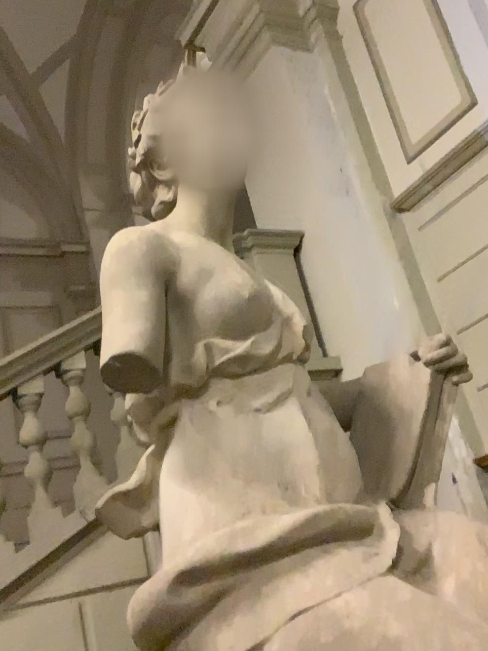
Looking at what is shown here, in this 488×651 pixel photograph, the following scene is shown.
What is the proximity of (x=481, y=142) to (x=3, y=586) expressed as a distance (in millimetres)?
3275

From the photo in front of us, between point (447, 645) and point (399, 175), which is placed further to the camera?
point (399, 175)

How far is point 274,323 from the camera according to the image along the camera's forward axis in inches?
91.1

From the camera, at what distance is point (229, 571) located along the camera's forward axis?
6.29ft

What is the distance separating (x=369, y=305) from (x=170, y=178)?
7.47 ft

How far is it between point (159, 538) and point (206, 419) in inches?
13.7

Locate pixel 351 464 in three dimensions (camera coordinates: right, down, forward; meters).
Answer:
(0.31, 0.40, 2.32)

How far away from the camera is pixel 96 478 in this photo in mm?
3827

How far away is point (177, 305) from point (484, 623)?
3.75 ft

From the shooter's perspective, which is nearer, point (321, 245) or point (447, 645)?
point (447, 645)

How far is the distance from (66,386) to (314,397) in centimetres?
195

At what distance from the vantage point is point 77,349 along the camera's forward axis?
4155mm

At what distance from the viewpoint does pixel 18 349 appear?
3.87 metres

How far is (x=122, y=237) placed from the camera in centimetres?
233

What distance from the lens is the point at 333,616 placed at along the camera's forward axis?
1.76 metres

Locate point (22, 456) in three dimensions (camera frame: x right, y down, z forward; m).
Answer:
(-1.04, 0.62, 3.73)

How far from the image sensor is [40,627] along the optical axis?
3.33 meters

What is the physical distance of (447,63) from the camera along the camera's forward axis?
14.9ft

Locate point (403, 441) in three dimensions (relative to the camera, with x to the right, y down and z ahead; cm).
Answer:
(49, 36, 246)

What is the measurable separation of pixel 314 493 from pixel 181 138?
122 centimetres
